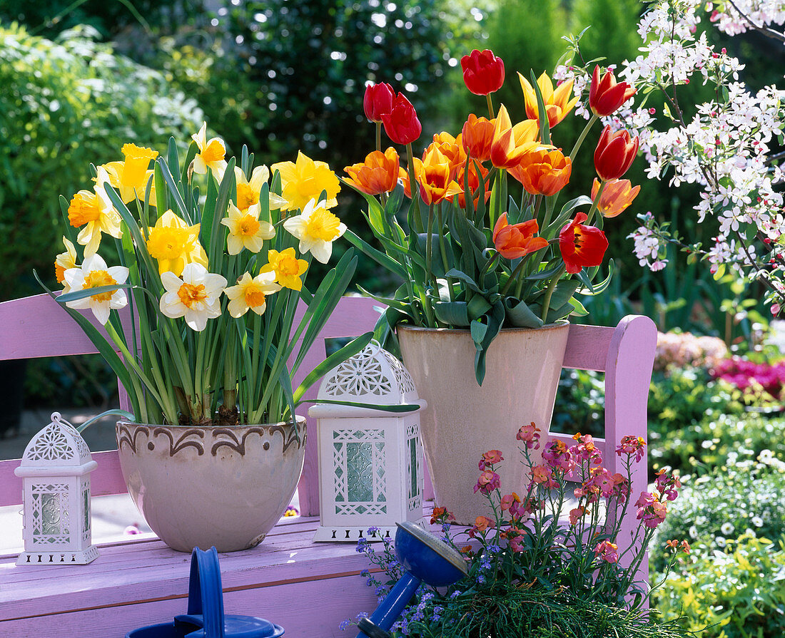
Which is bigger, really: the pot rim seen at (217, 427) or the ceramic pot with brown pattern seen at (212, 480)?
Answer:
Probably the pot rim.
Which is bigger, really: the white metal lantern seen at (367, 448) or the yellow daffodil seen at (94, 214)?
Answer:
Probably the white metal lantern.
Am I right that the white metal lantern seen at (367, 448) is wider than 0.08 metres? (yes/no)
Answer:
yes
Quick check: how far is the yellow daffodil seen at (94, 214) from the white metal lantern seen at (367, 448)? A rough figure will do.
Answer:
Straight line: 0.4 metres.
